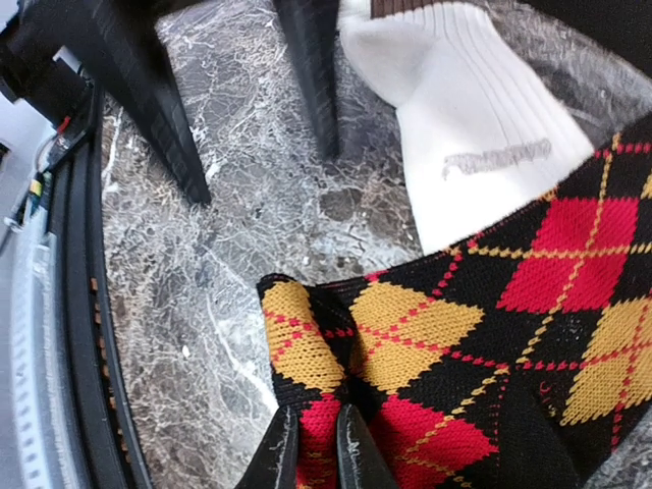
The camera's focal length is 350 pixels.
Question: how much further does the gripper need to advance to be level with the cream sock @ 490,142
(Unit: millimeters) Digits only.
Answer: 64

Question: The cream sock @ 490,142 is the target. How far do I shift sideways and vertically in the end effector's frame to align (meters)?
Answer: right 0.067, up 0.071

